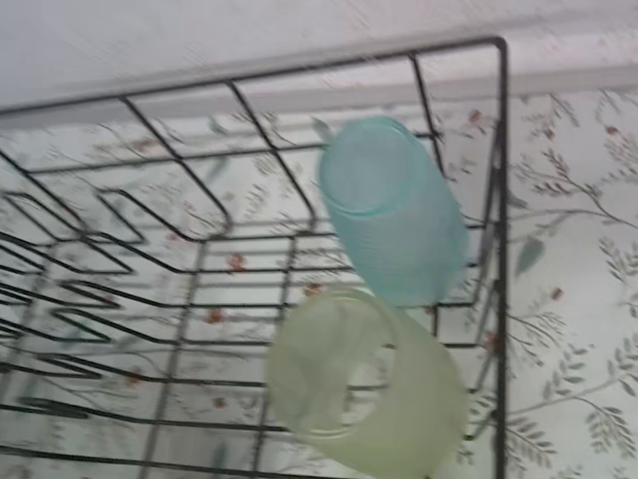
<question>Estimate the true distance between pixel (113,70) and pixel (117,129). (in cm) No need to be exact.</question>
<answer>From pixel (113,70) to pixel (117,129) it is 5 centimeters.</answer>
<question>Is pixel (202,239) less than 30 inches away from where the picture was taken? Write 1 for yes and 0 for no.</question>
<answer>1</answer>
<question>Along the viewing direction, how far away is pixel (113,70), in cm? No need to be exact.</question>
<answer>Pixel (113,70) has a depth from the camera of 55 centimeters.</answer>
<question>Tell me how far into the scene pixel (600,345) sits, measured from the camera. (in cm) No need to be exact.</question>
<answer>Pixel (600,345) lies at roughly 27 centimeters from the camera.</answer>
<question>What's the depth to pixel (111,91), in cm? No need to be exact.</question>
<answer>The distance between the lens and pixel (111,91) is 58 centimeters.</answer>
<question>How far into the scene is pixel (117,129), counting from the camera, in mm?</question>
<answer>Seen from the camera, pixel (117,129) lies at a depth of 549 millimeters.</answer>
